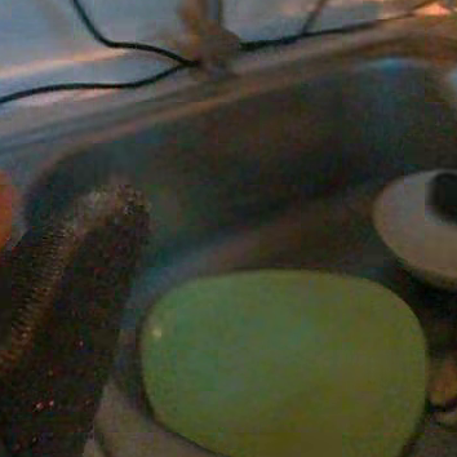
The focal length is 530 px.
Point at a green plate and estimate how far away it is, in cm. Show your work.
Position in the image: (287, 364)
Edges: (140, 371), (426, 371)
Size in the image = 426 − 140 = 286 px
Real size ≈ 22.8 cm
Depth = focal length × real size ÷ size in the image = 530 × 22.8 ÷ 286 = 42.3 cm
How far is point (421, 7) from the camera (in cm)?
72.6
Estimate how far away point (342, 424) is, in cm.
38.0
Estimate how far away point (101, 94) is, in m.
0.507
